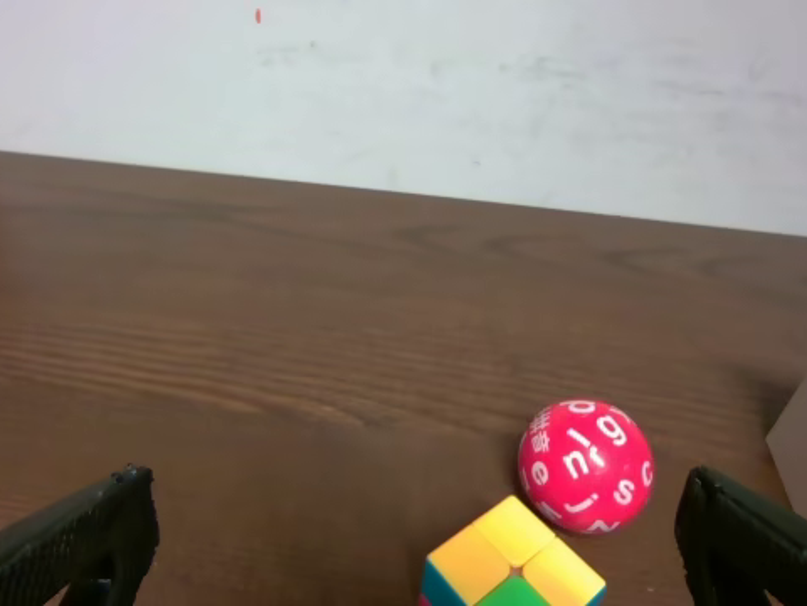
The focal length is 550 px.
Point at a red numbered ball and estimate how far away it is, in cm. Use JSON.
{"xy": [585, 465], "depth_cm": 24.5}
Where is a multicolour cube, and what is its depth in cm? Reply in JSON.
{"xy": [503, 564], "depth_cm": 20.7}
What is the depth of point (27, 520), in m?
0.07
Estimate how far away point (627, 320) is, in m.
0.44
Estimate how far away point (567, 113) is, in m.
0.56
